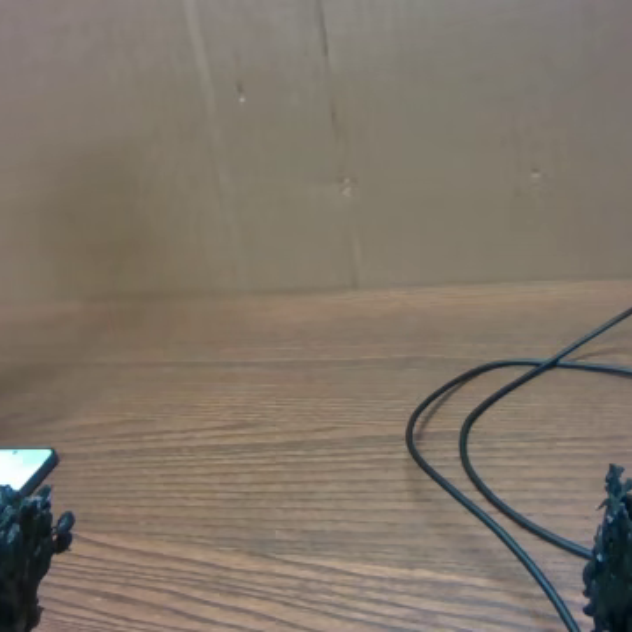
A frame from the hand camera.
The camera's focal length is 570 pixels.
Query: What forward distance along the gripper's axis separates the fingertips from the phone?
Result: 26.5 cm.
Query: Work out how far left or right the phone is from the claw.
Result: Left: 23.4 cm.
